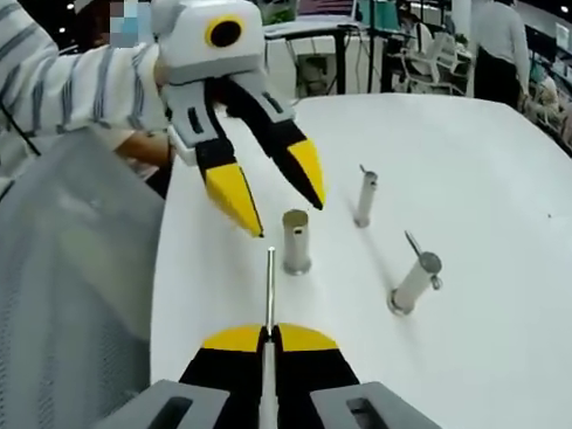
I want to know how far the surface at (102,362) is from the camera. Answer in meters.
~0.151 meters
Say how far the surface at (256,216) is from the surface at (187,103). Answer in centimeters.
~9.7 centimeters
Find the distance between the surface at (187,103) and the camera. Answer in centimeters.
~15.4 centimeters
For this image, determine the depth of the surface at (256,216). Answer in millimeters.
~144 millimeters
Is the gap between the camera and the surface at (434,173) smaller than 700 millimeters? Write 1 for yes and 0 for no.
1
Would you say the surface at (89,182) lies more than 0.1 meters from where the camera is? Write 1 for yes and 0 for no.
1
